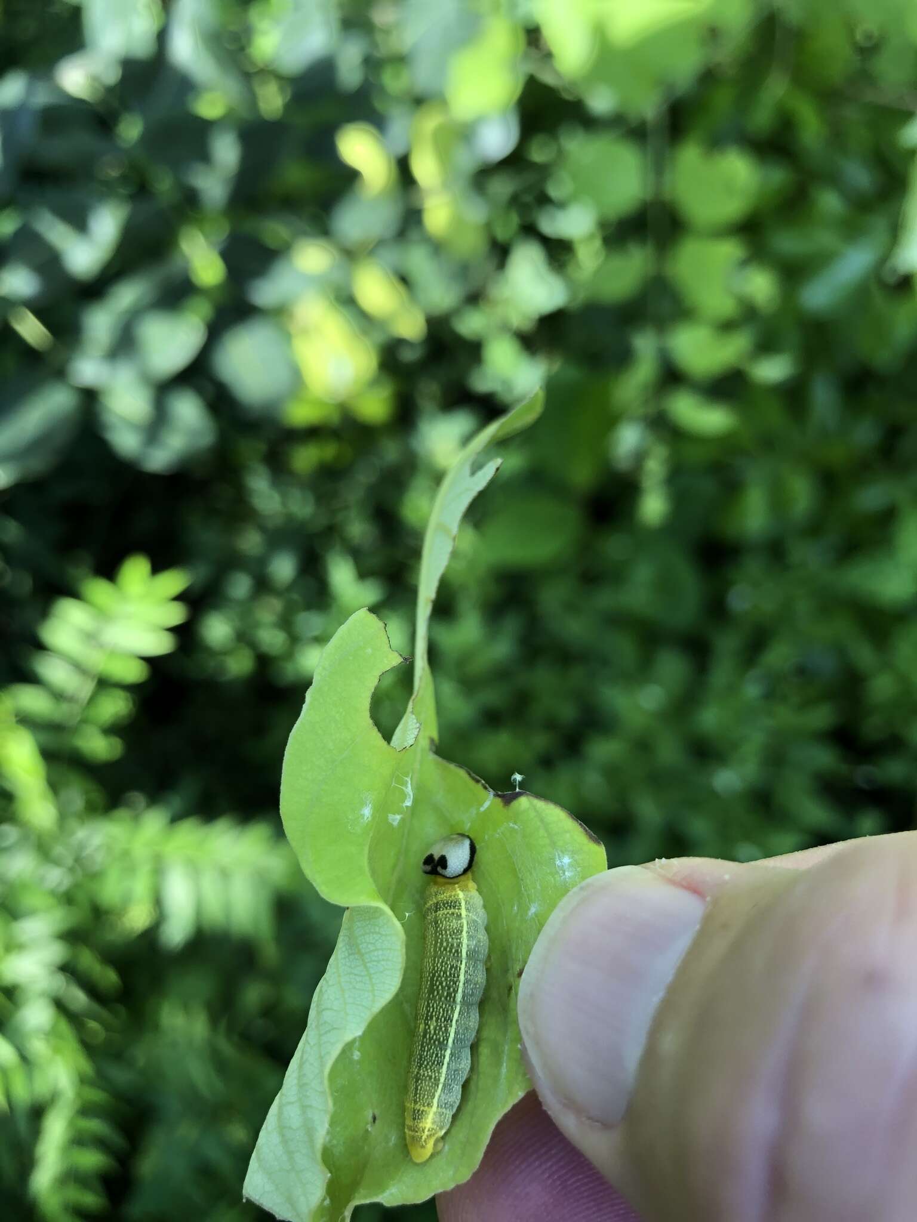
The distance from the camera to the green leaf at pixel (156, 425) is 18.2 inches.
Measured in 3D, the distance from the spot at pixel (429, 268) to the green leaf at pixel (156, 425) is 6.0 inches.
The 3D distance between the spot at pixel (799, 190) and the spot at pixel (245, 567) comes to 13.9 inches.
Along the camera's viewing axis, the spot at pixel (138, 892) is 19.3 inches out.
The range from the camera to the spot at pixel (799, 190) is 21.5 inches.
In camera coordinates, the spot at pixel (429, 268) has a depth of 20.4 inches.
